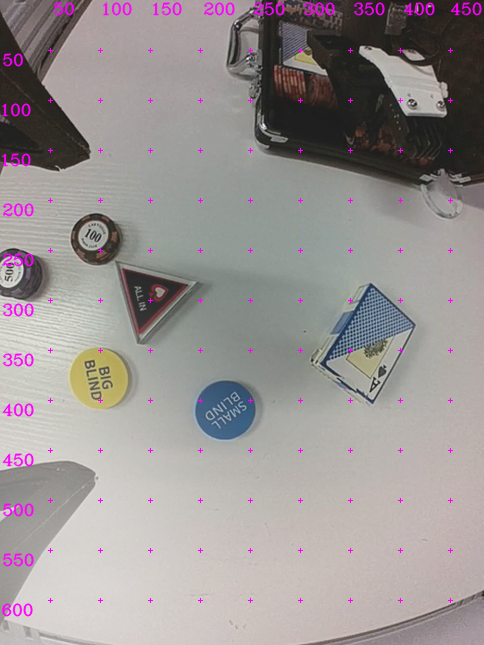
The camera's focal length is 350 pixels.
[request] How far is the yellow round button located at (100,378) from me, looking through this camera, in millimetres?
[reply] 261 millimetres
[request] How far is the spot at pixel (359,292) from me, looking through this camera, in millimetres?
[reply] 308 millimetres
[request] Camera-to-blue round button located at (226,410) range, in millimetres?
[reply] 280 millimetres
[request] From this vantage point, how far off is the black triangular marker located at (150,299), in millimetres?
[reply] 274 millimetres
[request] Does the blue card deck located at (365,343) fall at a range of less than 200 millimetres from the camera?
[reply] no
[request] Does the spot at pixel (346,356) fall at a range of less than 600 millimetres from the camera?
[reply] yes
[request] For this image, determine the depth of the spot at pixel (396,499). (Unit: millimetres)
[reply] 310 millimetres
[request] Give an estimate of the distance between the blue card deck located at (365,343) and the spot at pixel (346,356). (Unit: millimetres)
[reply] 23 millimetres
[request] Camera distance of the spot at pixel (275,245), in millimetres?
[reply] 307 millimetres
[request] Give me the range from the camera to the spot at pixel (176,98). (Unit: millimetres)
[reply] 303 millimetres
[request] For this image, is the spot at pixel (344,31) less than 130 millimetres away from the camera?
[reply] no
